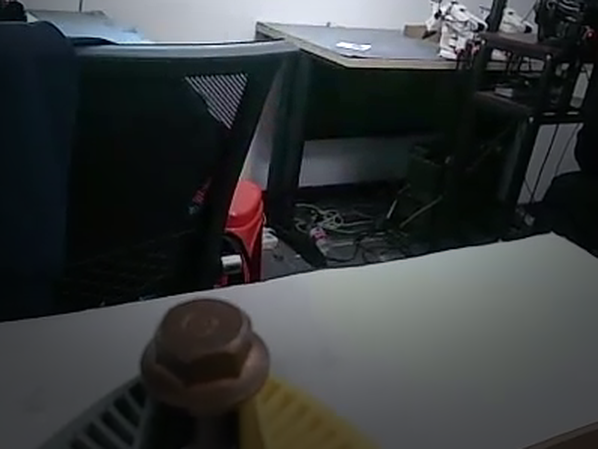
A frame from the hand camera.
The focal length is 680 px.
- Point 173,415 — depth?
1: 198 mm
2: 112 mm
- 2
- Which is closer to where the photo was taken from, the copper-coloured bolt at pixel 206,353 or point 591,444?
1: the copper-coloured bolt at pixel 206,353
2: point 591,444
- 1
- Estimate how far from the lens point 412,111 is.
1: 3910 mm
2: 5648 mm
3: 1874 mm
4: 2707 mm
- 4
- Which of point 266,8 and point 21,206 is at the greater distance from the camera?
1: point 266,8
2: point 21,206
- 1
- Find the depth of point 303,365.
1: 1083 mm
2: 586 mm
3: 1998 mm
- 2
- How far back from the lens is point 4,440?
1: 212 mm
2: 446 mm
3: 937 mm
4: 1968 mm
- 2
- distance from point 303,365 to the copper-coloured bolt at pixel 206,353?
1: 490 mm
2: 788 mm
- 1
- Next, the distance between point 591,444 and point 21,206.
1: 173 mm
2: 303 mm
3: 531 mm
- 3
